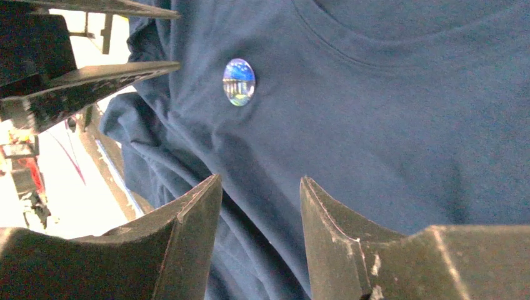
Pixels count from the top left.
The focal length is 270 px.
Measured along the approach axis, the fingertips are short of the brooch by 13 cm.
